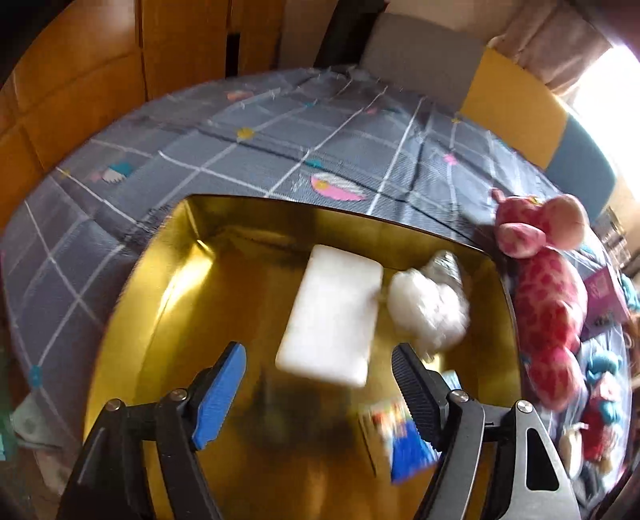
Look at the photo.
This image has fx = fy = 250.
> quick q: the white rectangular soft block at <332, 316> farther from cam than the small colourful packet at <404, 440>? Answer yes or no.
yes
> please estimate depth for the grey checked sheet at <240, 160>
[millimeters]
The grey checked sheet at <240, 160> sits about 273 millimeters away.
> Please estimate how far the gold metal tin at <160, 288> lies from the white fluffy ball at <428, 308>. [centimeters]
~19.4 centimeters
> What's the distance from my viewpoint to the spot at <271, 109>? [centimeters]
The spot at <271, 109> sits about 36.8 centimeters away.
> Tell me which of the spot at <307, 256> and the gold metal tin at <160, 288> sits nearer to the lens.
Going with the gold metal tin at <160, 288>.
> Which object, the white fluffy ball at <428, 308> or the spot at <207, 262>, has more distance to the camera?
Probably the spot at <207, 262>.
